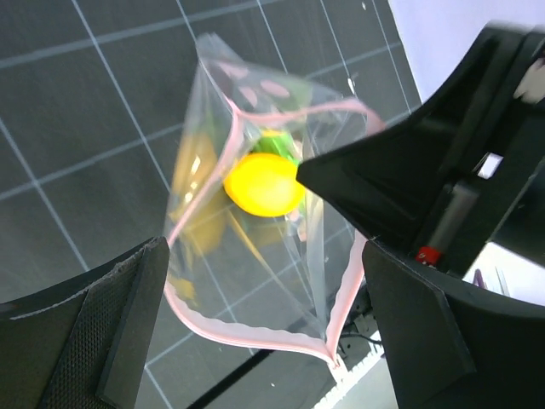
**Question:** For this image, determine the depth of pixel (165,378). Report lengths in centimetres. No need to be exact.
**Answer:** Its depth is about 37 cm.

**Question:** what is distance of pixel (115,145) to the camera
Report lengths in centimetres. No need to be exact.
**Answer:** 35 cm, roughly.

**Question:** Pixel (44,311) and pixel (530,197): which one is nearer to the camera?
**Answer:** Pretty sure it's pixel (44,311).

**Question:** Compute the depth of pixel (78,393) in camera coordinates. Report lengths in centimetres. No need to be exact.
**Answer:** Close to 8 cm.

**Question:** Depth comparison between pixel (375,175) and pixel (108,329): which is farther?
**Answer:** Pixel (375,175) is the farther one.

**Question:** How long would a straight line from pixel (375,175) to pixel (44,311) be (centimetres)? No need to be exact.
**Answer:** About 14 cm.

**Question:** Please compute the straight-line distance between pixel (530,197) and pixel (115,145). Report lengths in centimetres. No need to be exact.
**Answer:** Roughly 35 cm in a straight line.

